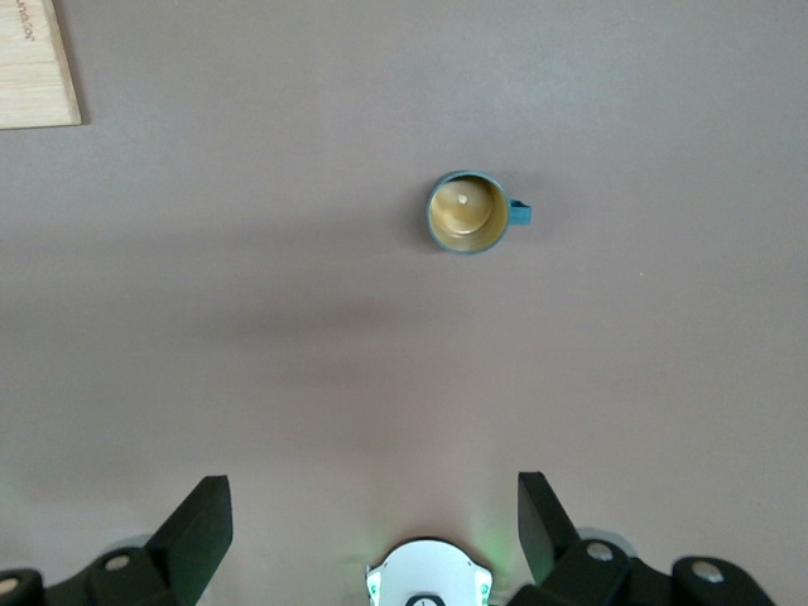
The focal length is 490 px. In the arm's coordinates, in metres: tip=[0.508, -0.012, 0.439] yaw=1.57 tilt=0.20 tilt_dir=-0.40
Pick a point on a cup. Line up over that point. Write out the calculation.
Cup: at (469, 212)
Going straight down, the gripper lands at: (422, 245)
Error right in the image ≈ 0.054 m
Error up in the image ≈ 0.039 m
Image right, in the arm's axes = (cos(yaw), sin(yaw)) = (cos(1.57), sin(1.57)) = (0.001, 1.000)
Image up, in the arm's axes = (-sin(yaw), cos(yaw)) = (-1.000, 0.001)
Move = error right × image right + error up × image up = 0.054 × (0.001, 1.000) + 0.039 × (-1.000, 0.001) = (-0.039, 0.054) m
Target = tip + move = (0.508, -0.012) + (-0.039, 0.054) = (0.469, 0.042) m
Length of the move = √((-0.039)² + 0.054²) = 0.067 m
Lined up before moving (within 0.02 m)? 0.067 ≥ 0.02, so no
